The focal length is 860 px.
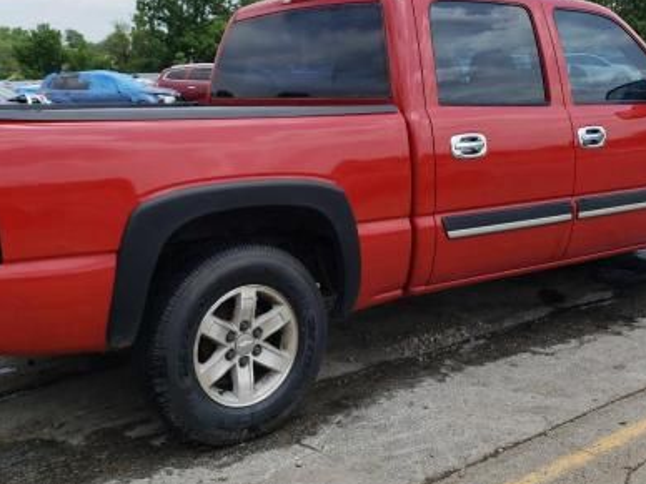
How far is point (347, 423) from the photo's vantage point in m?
3.61

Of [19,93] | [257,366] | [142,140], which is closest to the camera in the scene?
[142,140]

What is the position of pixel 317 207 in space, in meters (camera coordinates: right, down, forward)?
(-0.02, -0.14, 3.36)

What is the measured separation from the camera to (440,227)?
12.4 feet

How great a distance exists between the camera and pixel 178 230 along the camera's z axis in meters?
3.12

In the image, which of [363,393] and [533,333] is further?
[533,333]

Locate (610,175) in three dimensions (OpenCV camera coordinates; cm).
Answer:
(151, -35, 451)

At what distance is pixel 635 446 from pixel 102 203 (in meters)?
2.19

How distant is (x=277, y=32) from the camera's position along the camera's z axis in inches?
174

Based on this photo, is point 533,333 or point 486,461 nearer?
point 486,461

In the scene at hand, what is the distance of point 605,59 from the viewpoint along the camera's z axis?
184 inches

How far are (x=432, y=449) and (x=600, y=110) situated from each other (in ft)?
7.00

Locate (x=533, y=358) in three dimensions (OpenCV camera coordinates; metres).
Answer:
(1.06, 0.58, 4.33)

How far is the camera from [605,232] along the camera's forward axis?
4.61 meters

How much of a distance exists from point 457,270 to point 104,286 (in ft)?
5.63

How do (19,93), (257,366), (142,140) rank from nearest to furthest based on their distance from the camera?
1. (142,140)
2. (257,366)
3. (19,93)

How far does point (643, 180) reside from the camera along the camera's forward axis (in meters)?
4.71

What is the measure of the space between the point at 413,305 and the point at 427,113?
182 centimetres

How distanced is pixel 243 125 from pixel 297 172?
28cm

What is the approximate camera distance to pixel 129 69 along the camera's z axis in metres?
72.9

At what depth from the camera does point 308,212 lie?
3420 mm

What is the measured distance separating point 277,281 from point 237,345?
291 mm

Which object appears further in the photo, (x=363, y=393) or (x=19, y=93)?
(x=19, y=93)
